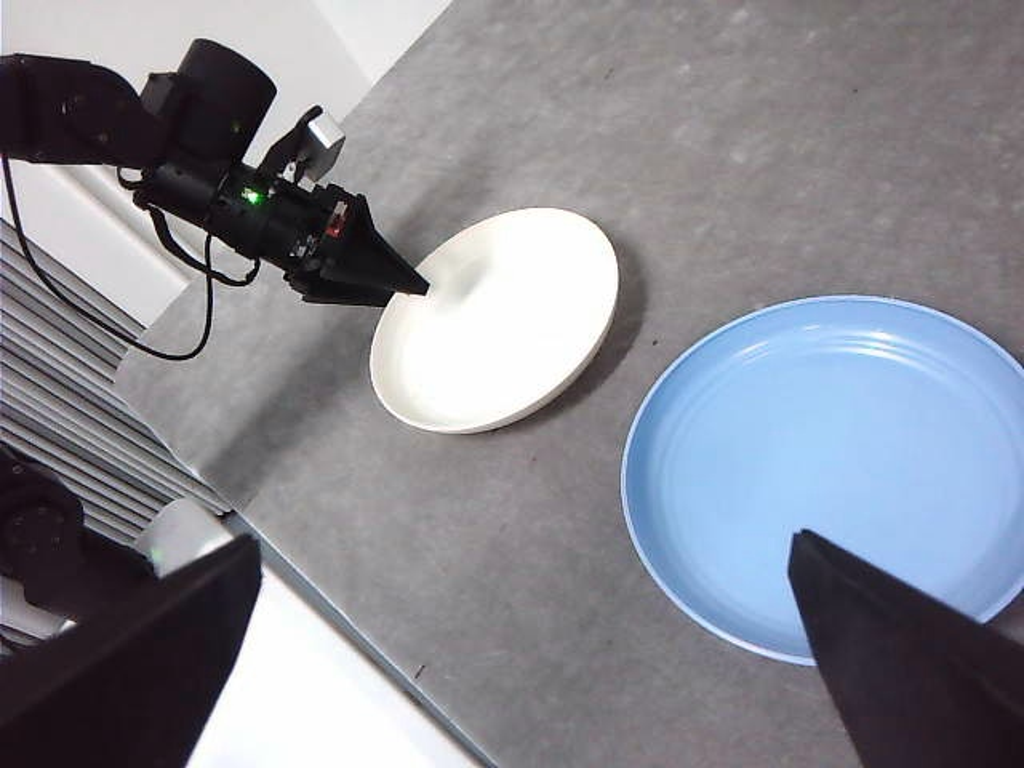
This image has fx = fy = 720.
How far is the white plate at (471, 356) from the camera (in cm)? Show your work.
True span ≈ 19.5 cm
Opposite edges: (400, 418), (594, 224)
Span in pixels = √((594 − 400)² + (418 − 224)²) = 274 px
Distance = focal length × true span / span in pixels = 720 × 19.5 / 274 = 51.2 cm
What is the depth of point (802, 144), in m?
0.503
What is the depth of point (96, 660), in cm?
8.3
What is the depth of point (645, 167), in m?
0.563
